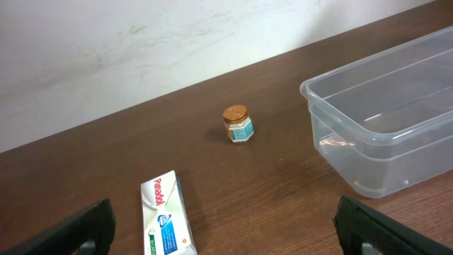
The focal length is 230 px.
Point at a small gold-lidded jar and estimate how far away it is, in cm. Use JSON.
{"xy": [237, 124], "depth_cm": 36.2}
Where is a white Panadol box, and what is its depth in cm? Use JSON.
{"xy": [165, 217], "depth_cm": 26.6}
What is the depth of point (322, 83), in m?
0.291
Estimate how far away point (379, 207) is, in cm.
24.2
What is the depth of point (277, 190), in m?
0.290
